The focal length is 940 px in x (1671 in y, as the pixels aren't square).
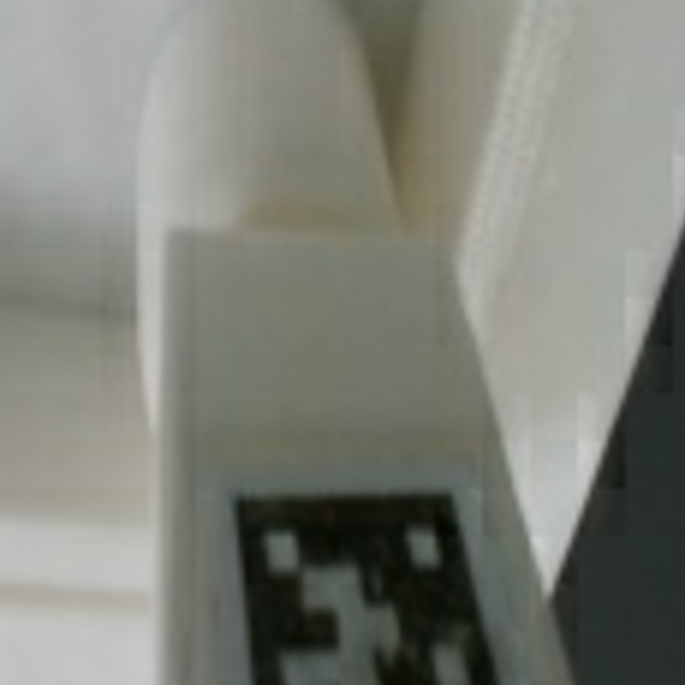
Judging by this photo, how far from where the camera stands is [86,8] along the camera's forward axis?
119mm

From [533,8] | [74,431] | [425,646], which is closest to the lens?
[425,646]

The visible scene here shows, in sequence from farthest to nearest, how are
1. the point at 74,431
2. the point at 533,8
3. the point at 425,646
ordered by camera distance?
the point at 74,431 → the point at 533,8 → the point at 425,646

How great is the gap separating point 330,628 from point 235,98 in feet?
0.16

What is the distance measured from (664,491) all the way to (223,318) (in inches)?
4.42

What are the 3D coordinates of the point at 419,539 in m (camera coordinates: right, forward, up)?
(0.007, 0.081, -0.010)

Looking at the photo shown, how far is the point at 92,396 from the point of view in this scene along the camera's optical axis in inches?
5.07

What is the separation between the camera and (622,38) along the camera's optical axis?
105 mm

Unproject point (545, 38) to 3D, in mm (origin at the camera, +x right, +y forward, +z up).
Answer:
(21, 103, 18)

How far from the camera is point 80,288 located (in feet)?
0.44

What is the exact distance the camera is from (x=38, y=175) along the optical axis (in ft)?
0.41

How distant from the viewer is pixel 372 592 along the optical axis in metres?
0.08

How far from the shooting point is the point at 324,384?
3.48 inches

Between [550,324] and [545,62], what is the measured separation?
0.02 meters

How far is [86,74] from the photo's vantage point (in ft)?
0.40

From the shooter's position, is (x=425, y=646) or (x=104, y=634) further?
(x=104, y=634)

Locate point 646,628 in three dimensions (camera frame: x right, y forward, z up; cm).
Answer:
(6.0, 19.2, -3.2)

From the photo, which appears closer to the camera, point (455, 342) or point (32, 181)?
point (455, 342)

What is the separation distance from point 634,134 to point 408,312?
0.104ft

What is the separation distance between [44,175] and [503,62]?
6.2 centimetres

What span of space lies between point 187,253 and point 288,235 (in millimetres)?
11

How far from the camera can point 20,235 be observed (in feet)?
0.42
